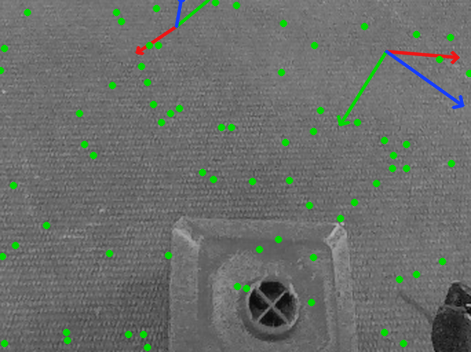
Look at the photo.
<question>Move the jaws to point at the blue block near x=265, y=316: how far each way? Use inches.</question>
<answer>0.6 inches to the right and 1.1 inches down to line up with the blue block near x=265, y=316.</answer>
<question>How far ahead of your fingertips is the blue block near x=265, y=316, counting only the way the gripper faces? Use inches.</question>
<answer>Roughly 0.6 inches ahead of the tips.</answer>
